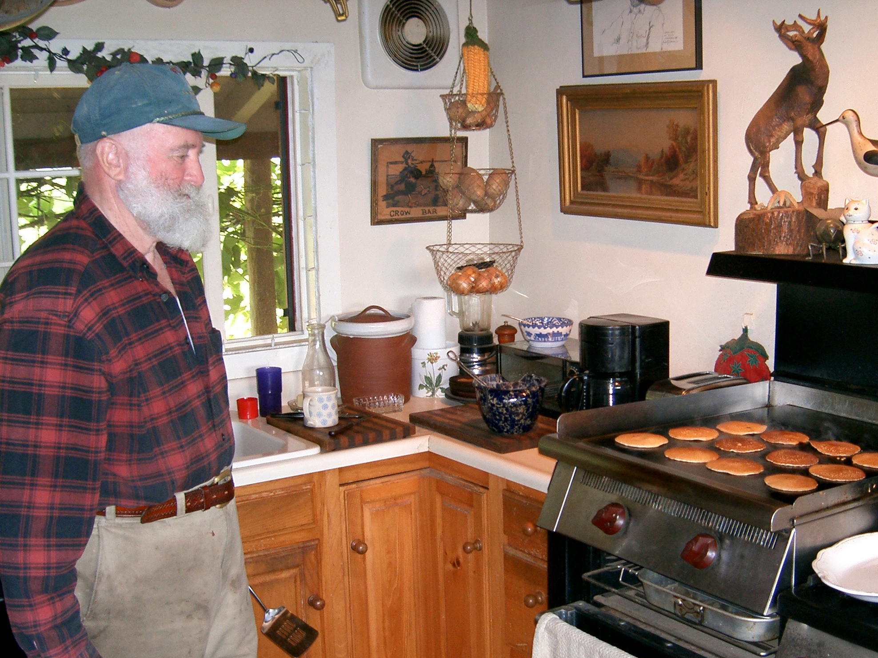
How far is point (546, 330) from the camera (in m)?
3.160
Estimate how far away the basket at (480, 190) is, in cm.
325.0
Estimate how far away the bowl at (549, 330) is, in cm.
319.4
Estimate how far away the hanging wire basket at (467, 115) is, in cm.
325.0
